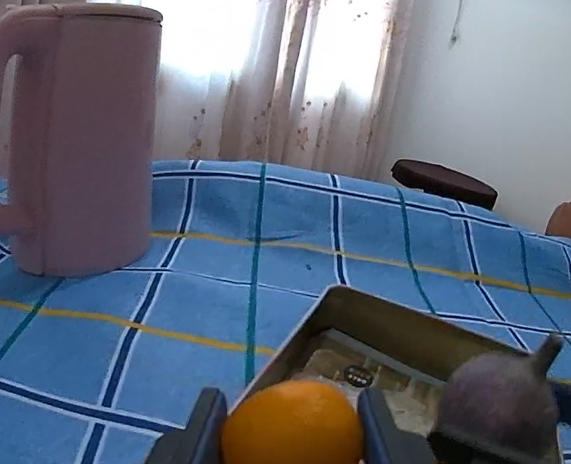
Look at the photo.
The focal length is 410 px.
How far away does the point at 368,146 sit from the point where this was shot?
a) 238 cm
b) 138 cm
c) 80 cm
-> a
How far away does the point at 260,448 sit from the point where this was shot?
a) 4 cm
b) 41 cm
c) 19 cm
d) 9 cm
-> d
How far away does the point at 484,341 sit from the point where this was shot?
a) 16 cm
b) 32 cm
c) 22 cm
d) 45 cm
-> c
